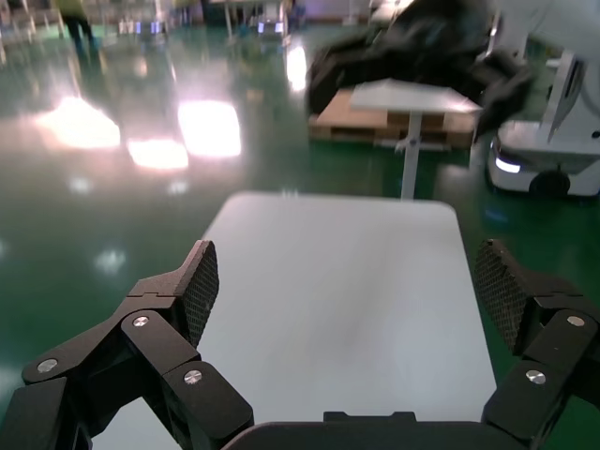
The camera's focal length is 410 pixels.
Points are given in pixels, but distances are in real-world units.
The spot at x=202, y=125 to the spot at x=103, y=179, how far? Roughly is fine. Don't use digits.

Eighty-seven centimetres

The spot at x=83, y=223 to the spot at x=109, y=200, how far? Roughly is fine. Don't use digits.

Twenty centimetres

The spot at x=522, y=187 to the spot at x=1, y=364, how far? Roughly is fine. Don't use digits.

Two hundred twenty-five centimetres

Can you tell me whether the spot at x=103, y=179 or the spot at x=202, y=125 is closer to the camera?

The spot at x=103, y=179

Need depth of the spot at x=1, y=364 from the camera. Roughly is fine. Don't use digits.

One hundred twenty-eight centimetres

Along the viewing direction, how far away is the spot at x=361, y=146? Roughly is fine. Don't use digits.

Two hundred sixty-seven centimetres

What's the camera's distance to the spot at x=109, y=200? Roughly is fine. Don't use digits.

Two hundred seven centimetres

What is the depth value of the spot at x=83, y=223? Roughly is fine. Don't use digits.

One hundred ninety centimetres

